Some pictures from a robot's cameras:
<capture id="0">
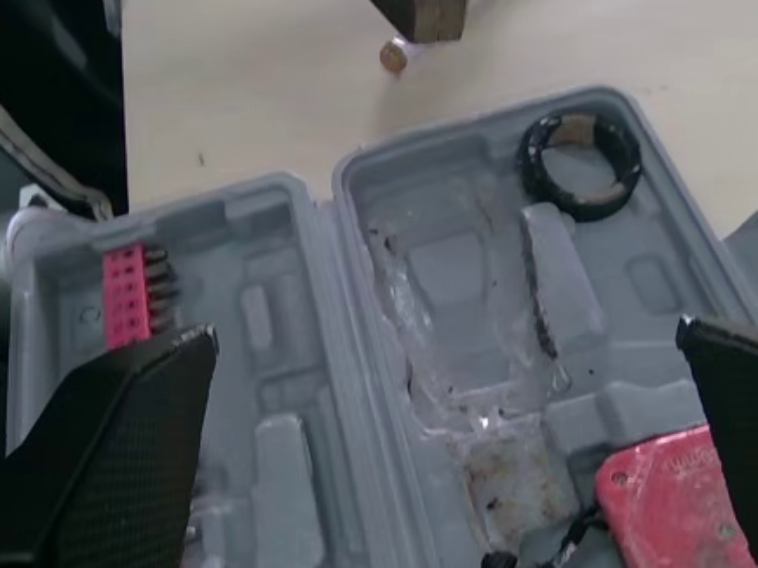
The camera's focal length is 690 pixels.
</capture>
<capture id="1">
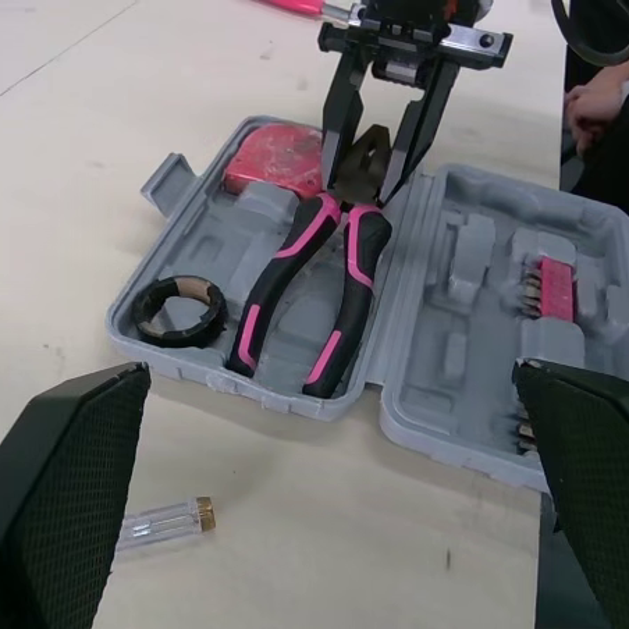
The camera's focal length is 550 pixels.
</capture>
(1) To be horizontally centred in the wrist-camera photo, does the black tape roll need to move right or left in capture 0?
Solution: Left.
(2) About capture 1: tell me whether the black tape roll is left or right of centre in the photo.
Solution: Left.
